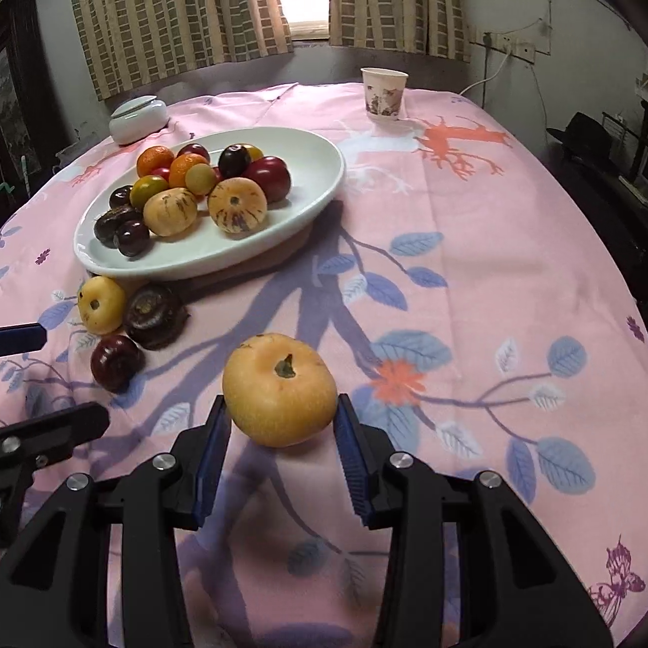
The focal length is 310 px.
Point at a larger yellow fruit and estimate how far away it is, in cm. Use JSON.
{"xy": [278, 386], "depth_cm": 9.5}
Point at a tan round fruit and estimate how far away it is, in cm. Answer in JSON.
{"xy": [170, 212], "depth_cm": 21.2}
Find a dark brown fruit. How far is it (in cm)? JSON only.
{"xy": [156, 316], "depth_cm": 17.0}
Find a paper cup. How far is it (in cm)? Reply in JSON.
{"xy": [383, 86], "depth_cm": 33.1}
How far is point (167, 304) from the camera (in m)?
0.174
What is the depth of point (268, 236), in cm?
17.6
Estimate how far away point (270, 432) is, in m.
0.095
